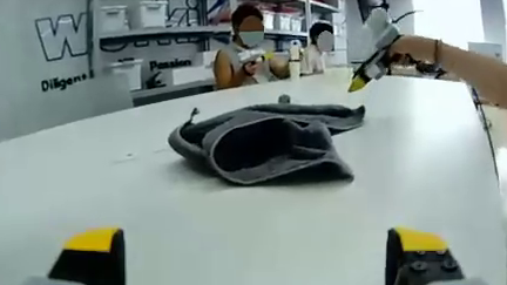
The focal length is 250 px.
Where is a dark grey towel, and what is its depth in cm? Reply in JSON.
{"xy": [256, 143], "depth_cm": 39.3}
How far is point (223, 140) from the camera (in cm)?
36.5
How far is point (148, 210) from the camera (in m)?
0.267
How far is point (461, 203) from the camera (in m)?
0.226
